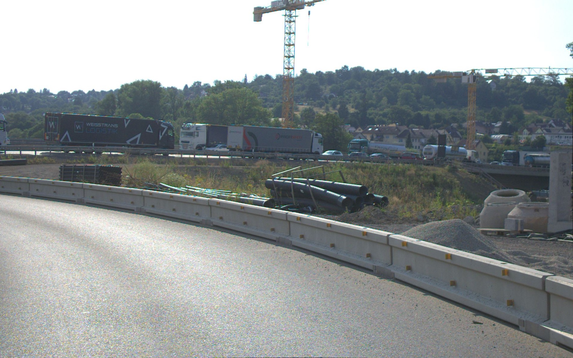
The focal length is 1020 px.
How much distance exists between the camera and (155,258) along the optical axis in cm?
1461

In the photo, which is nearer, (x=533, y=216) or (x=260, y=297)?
(x=260, y=297)

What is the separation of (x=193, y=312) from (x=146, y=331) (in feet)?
3.45

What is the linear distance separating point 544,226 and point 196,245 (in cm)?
1095

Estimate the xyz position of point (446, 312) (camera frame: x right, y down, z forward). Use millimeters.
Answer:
(1566, 1318, 9867)

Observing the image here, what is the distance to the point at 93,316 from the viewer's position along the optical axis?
968 centimetres

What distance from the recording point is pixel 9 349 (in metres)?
8.10

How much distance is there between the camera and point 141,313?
9.88 meters

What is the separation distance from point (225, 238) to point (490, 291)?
27.3ft

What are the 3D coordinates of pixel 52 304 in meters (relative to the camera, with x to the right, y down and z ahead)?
(-2.38, 1.31, 10.47)

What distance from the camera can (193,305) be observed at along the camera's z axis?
10297 millimetres

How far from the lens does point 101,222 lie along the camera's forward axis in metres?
20.9

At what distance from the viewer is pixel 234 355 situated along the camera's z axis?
25.3 ft

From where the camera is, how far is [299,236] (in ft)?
52.8

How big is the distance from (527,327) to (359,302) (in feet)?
7.30

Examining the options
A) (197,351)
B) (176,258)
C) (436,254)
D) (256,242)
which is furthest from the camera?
(256,242)

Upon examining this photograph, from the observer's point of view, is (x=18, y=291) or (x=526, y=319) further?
(x=18, y=291)

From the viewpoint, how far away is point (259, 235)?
57.8 ft

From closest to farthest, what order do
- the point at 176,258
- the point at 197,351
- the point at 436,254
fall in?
the point at 197,351, the point at 436,254, the point at 176,258

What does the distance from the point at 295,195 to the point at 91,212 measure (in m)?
13.8

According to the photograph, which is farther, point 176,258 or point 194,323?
point 176,258

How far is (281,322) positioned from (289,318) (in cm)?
19

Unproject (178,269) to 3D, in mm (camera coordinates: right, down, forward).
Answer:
(-1392, 1218, 13349)
